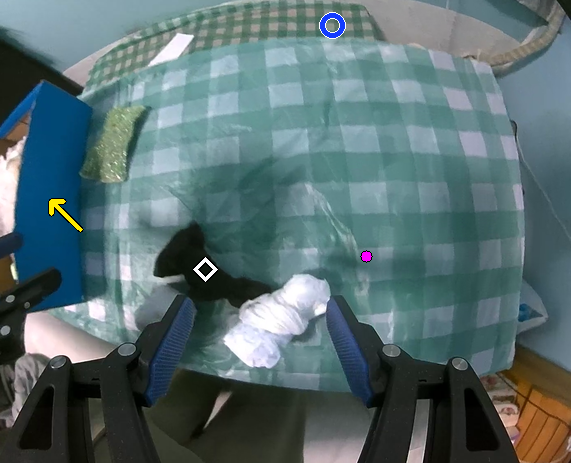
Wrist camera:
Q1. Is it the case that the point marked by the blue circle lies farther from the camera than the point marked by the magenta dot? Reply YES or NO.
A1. YES

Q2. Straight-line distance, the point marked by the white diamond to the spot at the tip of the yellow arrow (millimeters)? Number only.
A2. 232

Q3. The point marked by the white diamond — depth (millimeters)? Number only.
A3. 205

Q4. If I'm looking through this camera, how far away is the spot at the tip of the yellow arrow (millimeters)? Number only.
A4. 212

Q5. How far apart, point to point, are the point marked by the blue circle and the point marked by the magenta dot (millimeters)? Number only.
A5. 763

